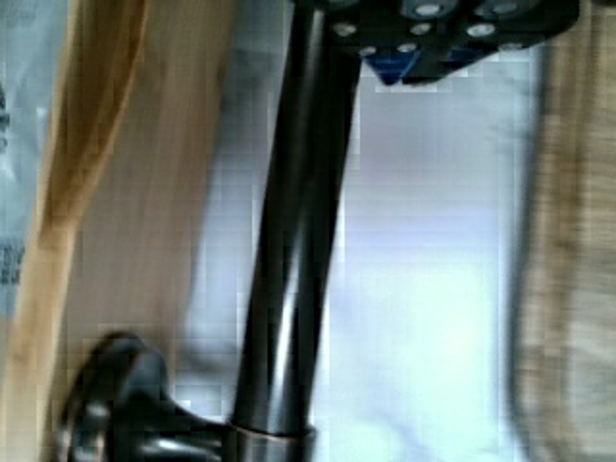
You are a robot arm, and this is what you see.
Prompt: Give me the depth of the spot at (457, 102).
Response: about 23.0 cm

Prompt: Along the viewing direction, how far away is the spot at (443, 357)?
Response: about 22.1 cm

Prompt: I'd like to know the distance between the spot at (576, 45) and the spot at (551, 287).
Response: about 9.0 cm

